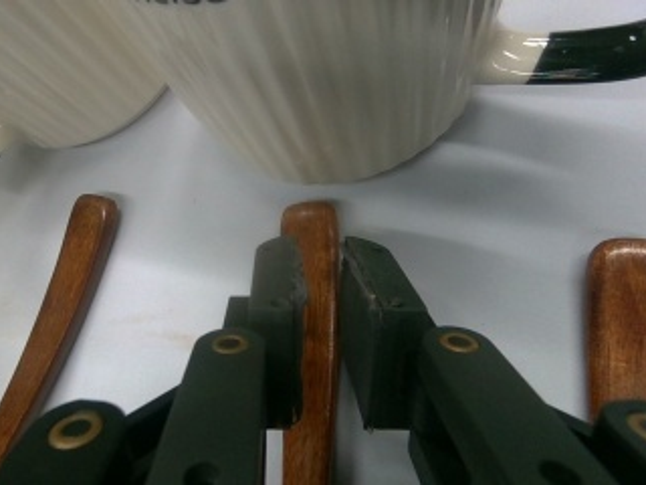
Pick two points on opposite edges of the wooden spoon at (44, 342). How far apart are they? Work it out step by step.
True size ≈ 1.2 cm
Endpoints: (30, 337), (68, 352)
Size in pixels = √((68 − 30)² + (352 − 337)²) = 41 px
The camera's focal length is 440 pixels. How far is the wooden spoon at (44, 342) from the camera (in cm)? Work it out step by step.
Distance = focal length × true size / size in pixels = 440 × 1.2 / 41 = 12.9 cm
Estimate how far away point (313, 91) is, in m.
0.080
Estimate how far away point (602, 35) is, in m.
0.086
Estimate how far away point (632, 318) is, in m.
0.090
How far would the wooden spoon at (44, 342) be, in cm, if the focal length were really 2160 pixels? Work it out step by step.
Distance = focal length × true size / size in pixels = 2160 × 1.2 / 41 = 63.2 cm
